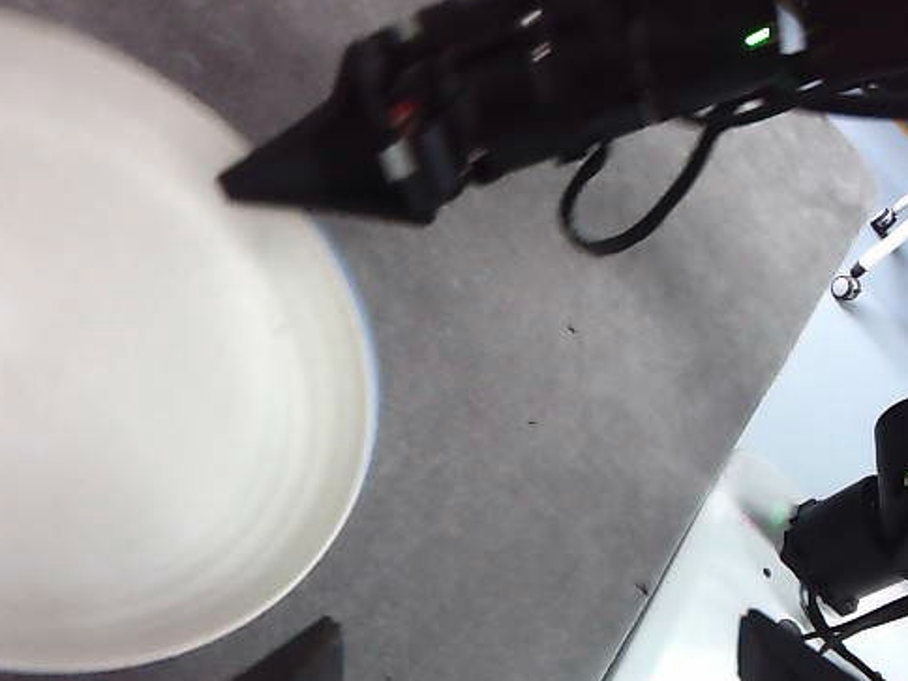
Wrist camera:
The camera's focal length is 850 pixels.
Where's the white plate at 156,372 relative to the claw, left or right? left
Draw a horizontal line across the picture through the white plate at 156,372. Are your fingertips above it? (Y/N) N.
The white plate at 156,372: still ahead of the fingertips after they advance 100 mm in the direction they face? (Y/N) Y.
